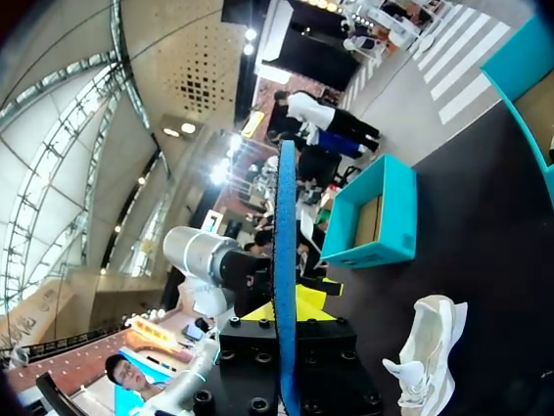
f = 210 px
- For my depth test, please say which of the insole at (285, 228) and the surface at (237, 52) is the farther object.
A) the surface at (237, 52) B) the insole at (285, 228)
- A
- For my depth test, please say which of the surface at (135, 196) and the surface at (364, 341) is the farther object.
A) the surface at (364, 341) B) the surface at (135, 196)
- B
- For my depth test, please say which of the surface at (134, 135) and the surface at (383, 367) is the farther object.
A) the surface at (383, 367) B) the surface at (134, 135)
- B
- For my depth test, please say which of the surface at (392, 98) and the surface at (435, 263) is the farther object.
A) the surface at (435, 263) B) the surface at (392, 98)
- B
